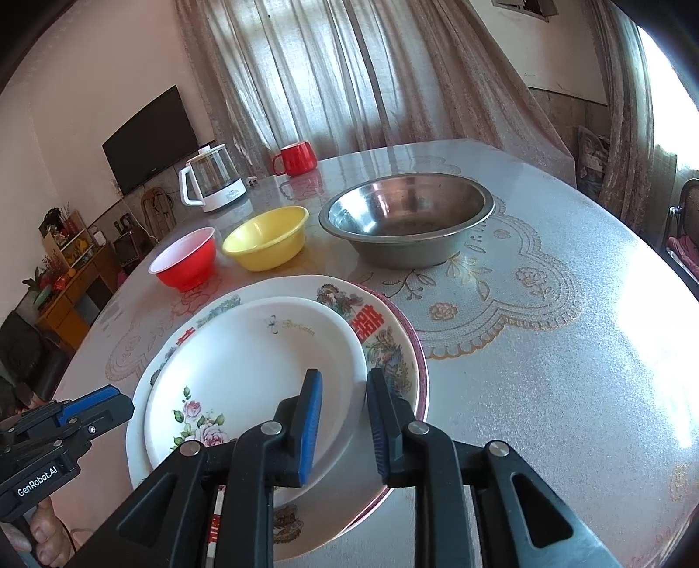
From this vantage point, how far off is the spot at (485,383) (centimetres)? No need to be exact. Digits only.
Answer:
15
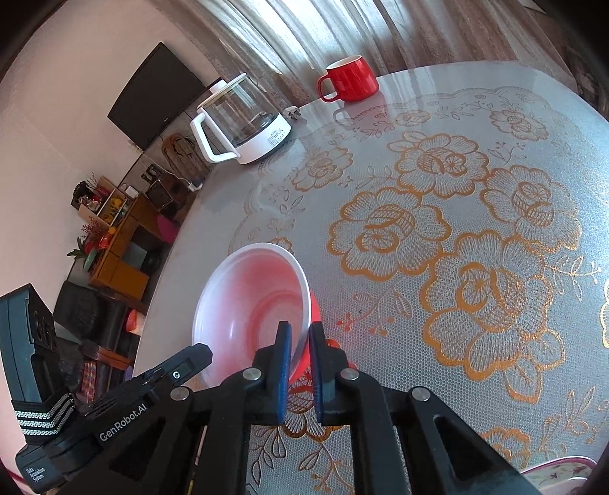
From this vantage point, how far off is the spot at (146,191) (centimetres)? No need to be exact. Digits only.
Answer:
213
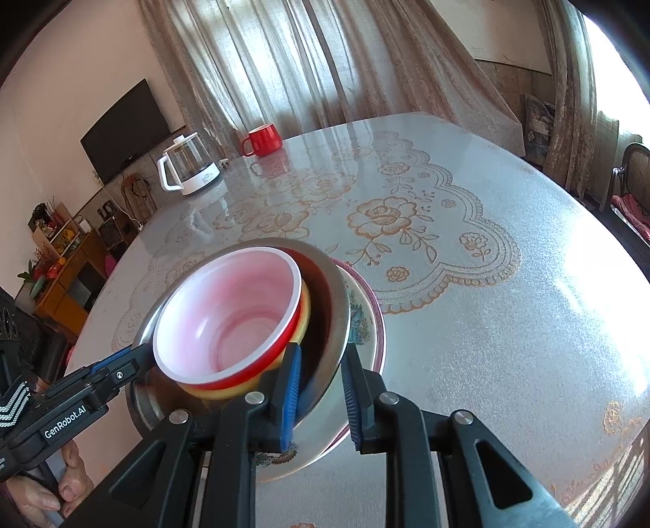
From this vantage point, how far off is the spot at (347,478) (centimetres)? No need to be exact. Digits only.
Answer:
13
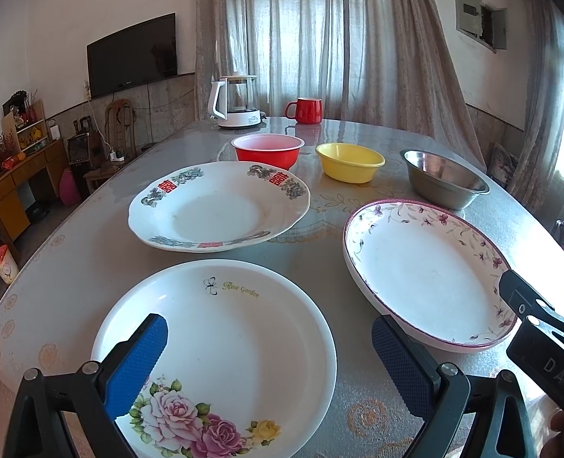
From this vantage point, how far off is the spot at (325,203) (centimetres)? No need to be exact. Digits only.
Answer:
32
